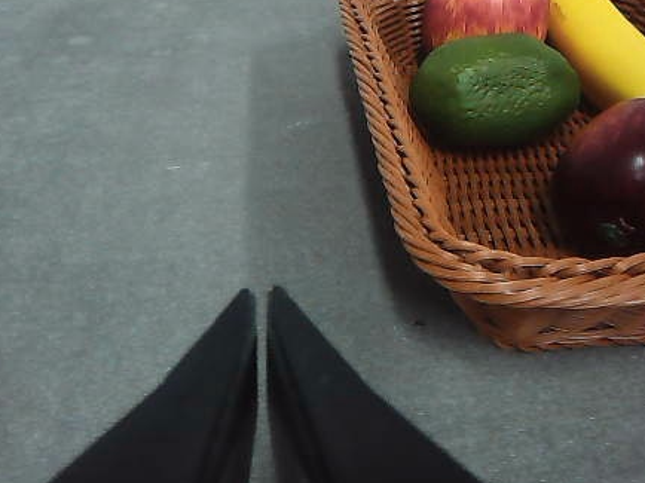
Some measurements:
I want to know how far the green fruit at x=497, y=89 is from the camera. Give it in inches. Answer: around 12.5 in
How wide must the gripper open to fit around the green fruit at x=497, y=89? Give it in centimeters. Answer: around 5.4 cm
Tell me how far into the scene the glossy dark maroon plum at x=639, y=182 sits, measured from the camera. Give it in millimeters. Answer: around 244 mm
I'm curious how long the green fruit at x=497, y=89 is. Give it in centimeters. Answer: around 8.0 cm
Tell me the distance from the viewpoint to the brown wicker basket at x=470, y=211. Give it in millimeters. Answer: around 308 mm
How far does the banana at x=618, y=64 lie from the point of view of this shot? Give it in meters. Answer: around 0.342 m
